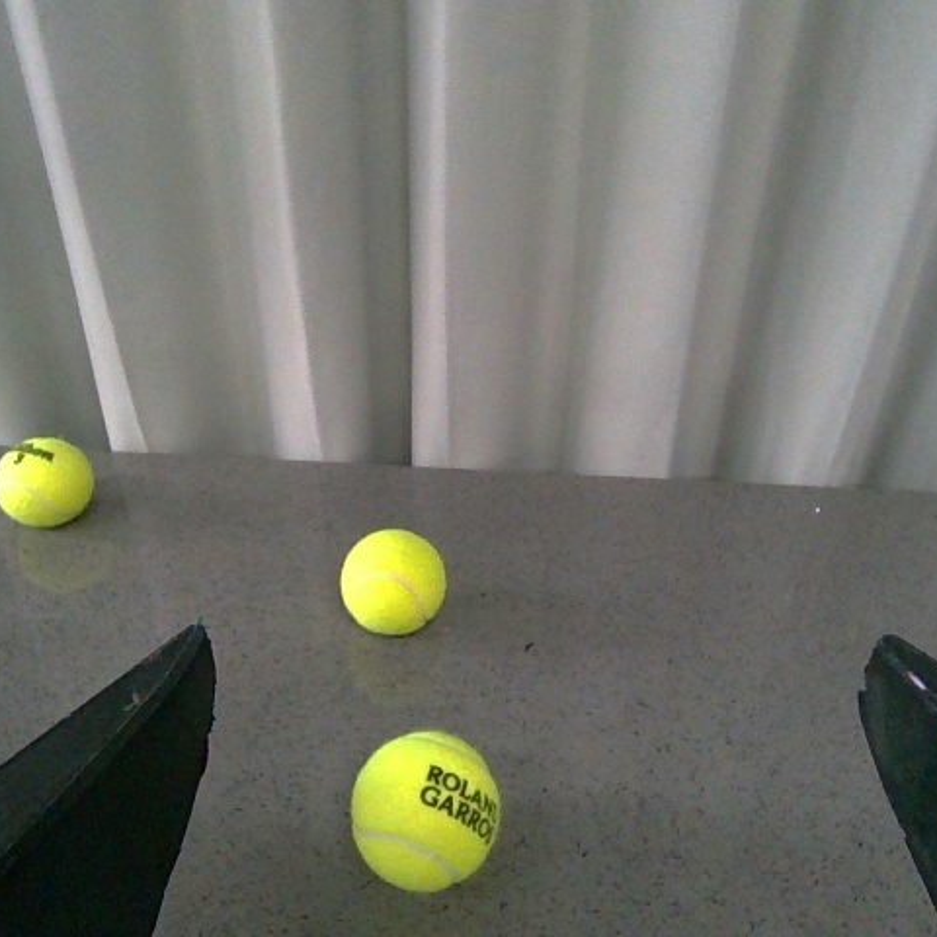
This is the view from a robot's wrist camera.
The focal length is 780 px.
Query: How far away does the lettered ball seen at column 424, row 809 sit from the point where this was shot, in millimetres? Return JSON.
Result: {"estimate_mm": 330}
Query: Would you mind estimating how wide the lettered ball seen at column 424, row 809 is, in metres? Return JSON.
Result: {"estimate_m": 0.066}
